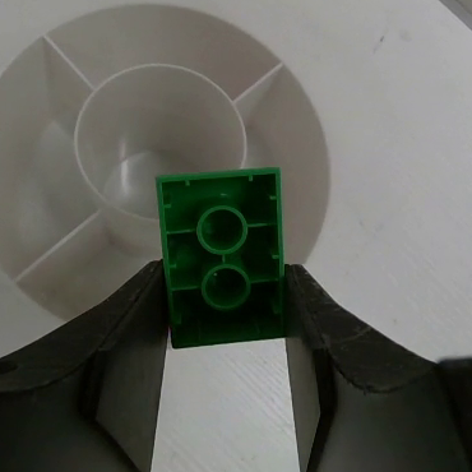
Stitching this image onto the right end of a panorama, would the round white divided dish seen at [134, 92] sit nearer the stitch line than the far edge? yes
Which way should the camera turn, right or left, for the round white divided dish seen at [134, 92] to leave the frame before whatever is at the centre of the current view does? right
